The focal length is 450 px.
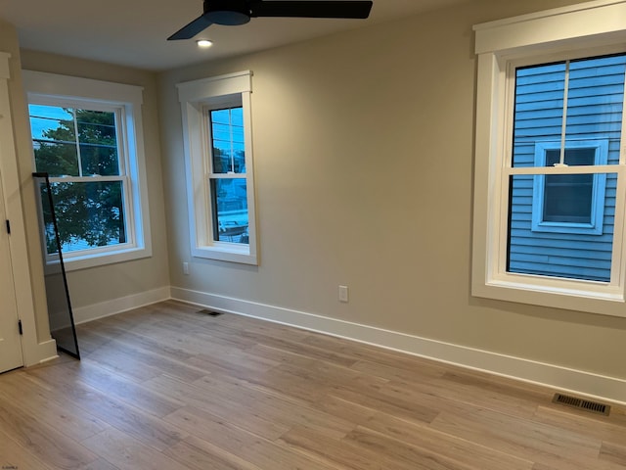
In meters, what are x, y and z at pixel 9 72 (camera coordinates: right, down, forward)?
(-2.08, -1.11, 3.05)

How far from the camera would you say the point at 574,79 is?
105 inches

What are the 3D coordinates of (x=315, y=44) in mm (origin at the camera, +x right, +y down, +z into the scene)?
(19, -1497, 3504)

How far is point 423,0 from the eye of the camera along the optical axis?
2.75 m

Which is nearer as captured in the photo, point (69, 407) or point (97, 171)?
point (69, 407)

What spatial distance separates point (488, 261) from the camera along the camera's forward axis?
2.96 meters

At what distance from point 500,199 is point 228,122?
266cm

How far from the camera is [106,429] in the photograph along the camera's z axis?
2430 millimetres

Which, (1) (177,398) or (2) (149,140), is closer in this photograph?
(1) (177,398)

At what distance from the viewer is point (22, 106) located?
10.4 ft

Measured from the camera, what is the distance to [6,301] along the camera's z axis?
123 inches

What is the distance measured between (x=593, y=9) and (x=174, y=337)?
145 inches

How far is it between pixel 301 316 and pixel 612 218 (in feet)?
7.94

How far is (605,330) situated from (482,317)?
70cm

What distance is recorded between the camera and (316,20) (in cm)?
304

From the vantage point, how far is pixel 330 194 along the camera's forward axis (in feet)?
11.8

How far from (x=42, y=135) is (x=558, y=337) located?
4.36 metres

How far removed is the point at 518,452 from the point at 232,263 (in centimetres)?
295

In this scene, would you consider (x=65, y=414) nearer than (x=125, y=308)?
Yes

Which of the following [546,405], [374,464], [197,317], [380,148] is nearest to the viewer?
[374,464]

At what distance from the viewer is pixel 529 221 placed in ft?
9.61

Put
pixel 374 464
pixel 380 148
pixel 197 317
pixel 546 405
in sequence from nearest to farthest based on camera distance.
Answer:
pixel 374 464, pixel 546 405, pixel 380 148, pixel 197 317

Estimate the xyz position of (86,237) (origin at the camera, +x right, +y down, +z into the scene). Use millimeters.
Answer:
(-2204, 24, 4336)
